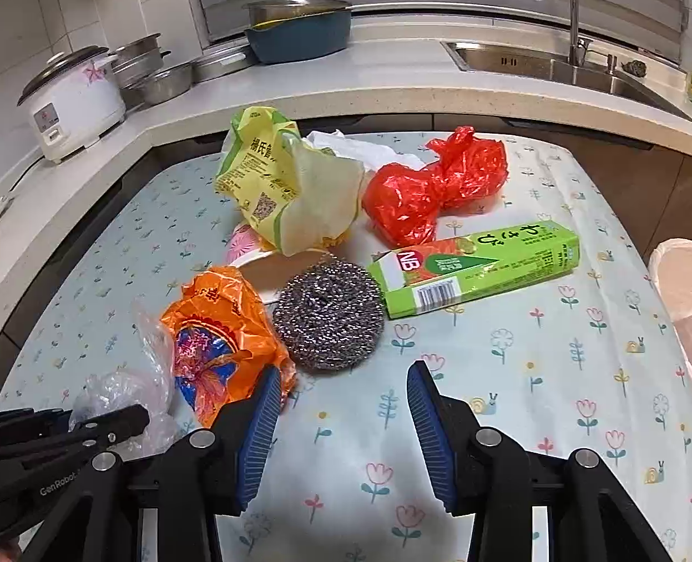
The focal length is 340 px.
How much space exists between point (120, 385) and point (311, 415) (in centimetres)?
12.2

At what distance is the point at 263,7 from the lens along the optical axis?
581 millimetres

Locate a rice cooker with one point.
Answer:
[70, 104]

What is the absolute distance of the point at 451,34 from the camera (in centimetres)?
75.9

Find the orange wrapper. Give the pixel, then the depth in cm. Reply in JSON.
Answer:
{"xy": [215, 348], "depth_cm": 21.3}

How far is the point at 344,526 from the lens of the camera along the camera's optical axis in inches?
5.87

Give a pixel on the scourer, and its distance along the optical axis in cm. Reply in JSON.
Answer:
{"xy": [328, 320], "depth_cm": 20.3}

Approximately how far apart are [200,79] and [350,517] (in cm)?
96.0

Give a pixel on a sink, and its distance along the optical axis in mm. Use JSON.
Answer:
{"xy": [553, 65], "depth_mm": 685}

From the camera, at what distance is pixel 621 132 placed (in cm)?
37.8

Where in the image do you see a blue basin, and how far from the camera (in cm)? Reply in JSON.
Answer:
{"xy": [298, 40], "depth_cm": 64.1}

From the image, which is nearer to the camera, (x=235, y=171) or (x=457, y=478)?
(x=457, y=478)

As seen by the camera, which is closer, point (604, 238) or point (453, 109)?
point (604, 238)

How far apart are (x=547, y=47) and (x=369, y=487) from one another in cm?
113.2

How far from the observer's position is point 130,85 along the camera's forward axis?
2.228 feet

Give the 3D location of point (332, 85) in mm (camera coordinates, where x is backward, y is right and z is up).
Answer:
(-468, -20, 300)

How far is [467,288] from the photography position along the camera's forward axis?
0.757 feet

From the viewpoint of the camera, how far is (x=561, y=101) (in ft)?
1.249

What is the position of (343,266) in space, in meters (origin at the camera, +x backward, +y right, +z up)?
(-0.229, -0.001, 0.010)

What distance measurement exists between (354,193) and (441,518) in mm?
201

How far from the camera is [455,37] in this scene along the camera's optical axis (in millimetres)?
763

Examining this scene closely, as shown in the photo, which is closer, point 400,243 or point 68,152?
point 400,243

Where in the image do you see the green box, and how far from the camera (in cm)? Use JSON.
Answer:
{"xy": [481, 268], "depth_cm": 23.1}
